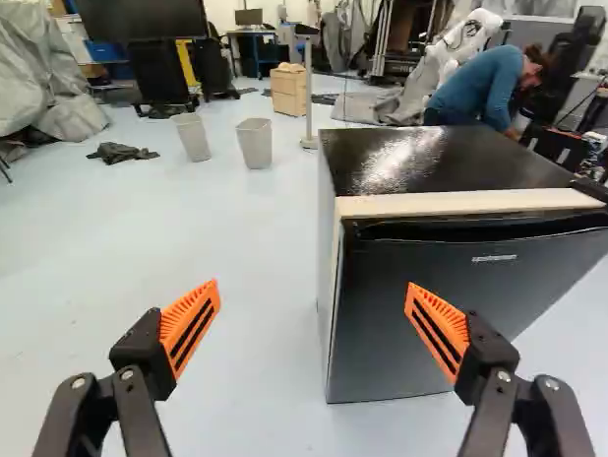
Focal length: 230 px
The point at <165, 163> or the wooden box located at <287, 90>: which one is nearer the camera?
It's the point at <165, 163>.
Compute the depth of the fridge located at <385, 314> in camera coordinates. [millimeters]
Depth: 432 mm.
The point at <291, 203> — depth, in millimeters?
The point at <291, 203> sits about 1750 mm away.
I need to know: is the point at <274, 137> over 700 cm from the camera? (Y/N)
N
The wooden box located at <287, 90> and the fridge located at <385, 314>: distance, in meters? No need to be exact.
Best guess: 3.47 m.
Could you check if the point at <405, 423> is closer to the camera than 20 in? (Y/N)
N
